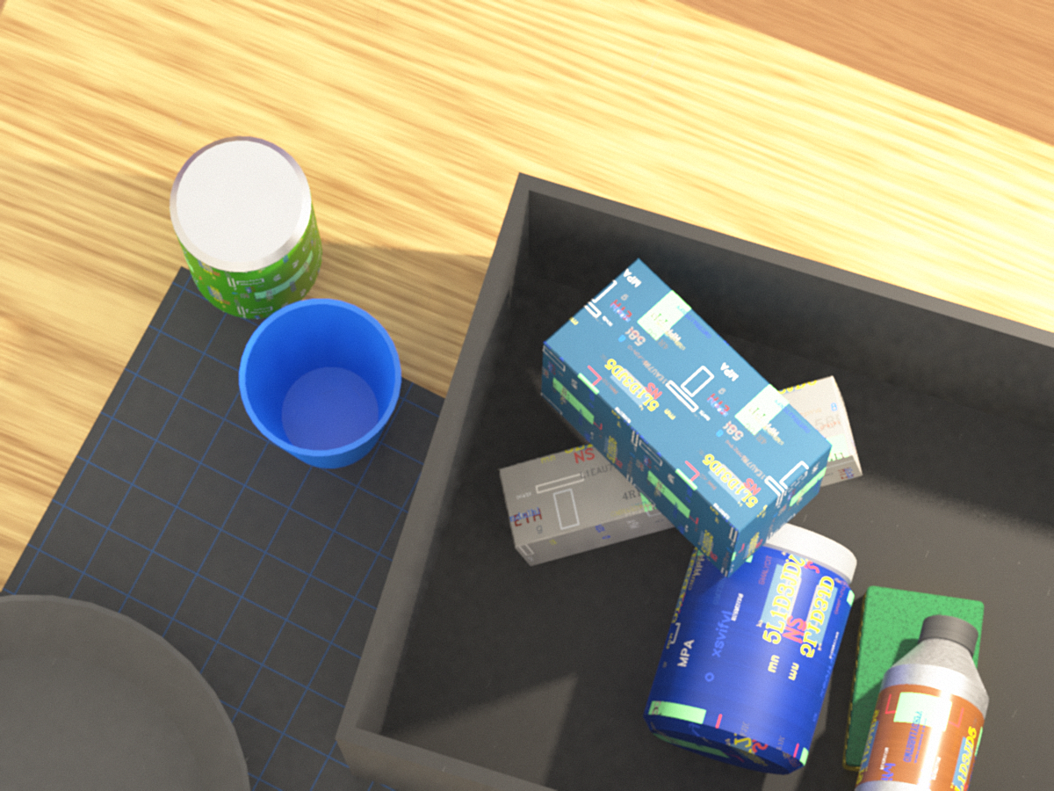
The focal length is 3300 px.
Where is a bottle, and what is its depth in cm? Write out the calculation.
Pixel: (927, 714)
Opposite edges: (879, 697), (983, 722)
Size in the image = √((983 − 879)² + (722 − 697)²) = 107 px
True size ≈ 5.5 cm
Distance from the camera = focal length × true size / size in the image = 3300 × 5.5 / 107 = 169.6 cm
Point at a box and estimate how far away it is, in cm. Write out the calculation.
Pixel: (683, 417)
Opposite edges: (578, 313), (788, 519)
Size in the image = √((788 − 578)² + (519 − 313)²) = 294 px
True size ≈ 15.2 cm
Distance from the camera = focal length × true size / size in the image = 3300 × 15.2 / 294 = 170.6 cm
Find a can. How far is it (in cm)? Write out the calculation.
Pixel: (247, 226)
Opposite edges: (181, 248), (312, 205)
Size in the image = √((312 − 181)² + (248 − 205)²) = 138 px
True size ≈ 7.2 cm
Distance from the camera = focal length × true size / size in the image = 3300 × 7.2 / 138 = 172.2 cm
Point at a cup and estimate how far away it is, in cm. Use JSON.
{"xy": [321, 380], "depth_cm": 181.2}
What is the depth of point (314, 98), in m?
1.852
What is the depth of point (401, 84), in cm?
185.4
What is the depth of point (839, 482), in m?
1.801
